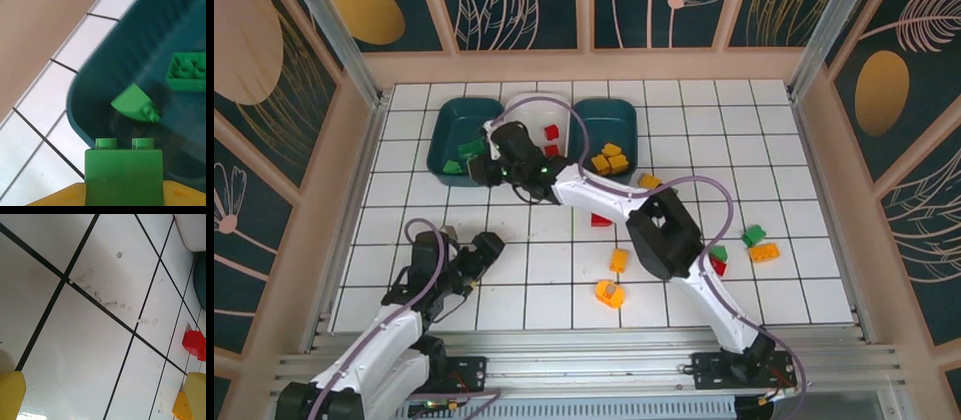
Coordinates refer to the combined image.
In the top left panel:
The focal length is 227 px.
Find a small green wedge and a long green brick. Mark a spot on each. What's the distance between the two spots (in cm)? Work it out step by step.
Small green wedge: pixel (134, 104), depth: about 21.4 cm
Long green brick: pixel (205, 72), depth: about 20.3 cm
Offset in the image plane: about 7.0 cm
Depth offset = 21.4 - 20.3 = 1.1 cm
Distance = sqrt(offset in the image plane^2 + depth offset^2) = sqrt(7.0^2 + 1.1^2) = 7.1 cm
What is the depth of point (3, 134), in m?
0.345
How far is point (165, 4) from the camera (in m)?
0.246
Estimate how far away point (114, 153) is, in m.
0.088
